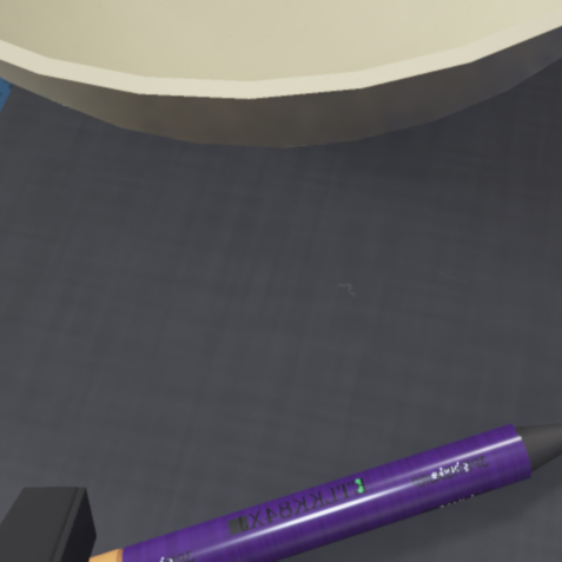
Counting only the direction the gripper points, the pen at <365, 498> is ahead of the jaw tips by 0.01 m.
In the plane at right angles to the fingers, the tool must move to align with the spot at pixel <407, 146> by 0.01 m to the right and 0.03 m up.
To reach the spot at pixel <40, 355>, the hand has to go left.
The side of the gripper that the spot at pixel <555, 385> is on is the right.
